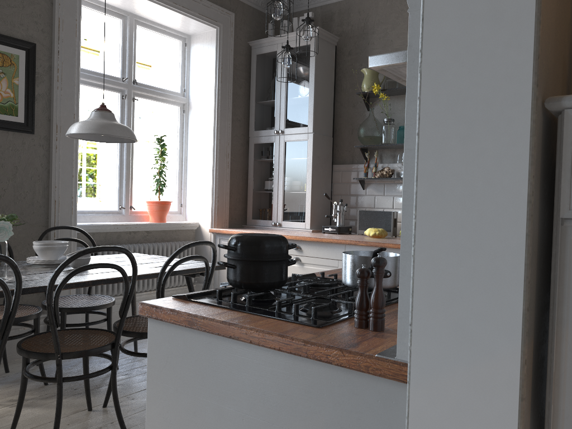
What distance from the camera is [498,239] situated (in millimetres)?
725

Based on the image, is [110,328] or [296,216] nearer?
[110,328]

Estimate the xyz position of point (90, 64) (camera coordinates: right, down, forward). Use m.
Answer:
(-3.46, -2.39, 7.89)

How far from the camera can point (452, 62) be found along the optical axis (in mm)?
764

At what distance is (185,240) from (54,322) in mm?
2743

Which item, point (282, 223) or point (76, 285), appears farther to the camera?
point (282, 223)

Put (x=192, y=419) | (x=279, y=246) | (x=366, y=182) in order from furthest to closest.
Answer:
(x=366, y=182), (x=279, y=246), (x=192, y=419)

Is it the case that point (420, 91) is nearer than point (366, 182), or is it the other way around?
point (420, 91)

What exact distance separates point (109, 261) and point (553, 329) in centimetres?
282

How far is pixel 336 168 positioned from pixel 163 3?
84.0 inches

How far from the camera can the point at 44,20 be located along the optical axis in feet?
11.2

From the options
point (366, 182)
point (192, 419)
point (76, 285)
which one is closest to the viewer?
point (192, 419)

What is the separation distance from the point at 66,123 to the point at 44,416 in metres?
2.02

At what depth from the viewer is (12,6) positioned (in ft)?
10.7

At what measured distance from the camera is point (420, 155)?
2.61 feet

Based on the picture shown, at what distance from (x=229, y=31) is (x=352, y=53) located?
1.22 m

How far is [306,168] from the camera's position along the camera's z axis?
4.67 meters

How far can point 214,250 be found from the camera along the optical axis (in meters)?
2.67

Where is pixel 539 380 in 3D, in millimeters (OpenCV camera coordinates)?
(370, 265, 790)

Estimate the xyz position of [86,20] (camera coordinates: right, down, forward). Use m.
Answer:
(-3.48, -3.05, 7.81)

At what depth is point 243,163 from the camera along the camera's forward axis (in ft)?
16.8

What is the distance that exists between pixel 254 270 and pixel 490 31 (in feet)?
2.68

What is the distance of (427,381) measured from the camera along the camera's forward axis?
0.79 meters
